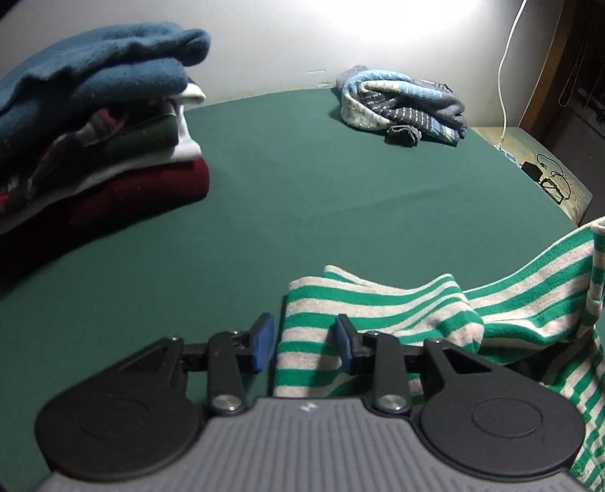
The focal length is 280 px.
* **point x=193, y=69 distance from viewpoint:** 323 mm
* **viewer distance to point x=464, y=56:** 538 mm
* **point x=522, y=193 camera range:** 325 mm
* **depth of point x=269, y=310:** 185 mm
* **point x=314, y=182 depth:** 273 mm
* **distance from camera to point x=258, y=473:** 40 mm
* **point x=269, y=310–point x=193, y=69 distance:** 365 mm
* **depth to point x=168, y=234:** 215 mm
